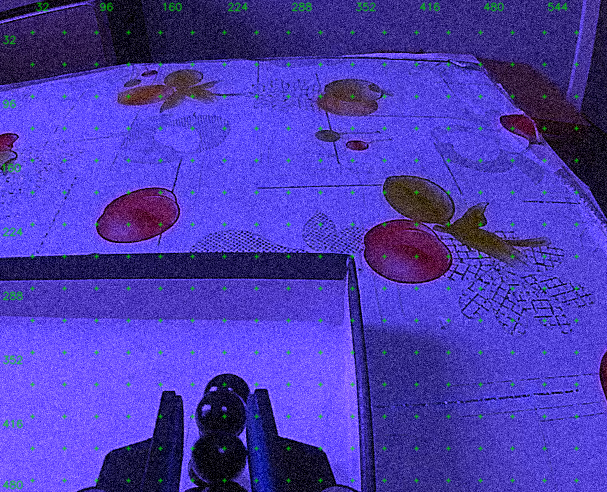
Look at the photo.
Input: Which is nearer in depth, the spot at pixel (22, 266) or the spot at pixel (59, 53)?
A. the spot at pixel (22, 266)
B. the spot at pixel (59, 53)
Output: A
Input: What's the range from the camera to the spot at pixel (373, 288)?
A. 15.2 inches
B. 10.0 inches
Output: B
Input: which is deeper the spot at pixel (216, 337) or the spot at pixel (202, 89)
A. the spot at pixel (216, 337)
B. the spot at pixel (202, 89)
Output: B
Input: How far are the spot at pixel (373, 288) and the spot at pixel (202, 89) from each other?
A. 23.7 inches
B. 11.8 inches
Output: B
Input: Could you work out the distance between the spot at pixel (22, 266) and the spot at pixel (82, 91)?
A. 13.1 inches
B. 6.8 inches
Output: A
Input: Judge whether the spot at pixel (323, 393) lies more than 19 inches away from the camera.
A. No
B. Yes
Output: A
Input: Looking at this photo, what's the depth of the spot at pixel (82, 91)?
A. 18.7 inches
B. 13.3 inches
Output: A
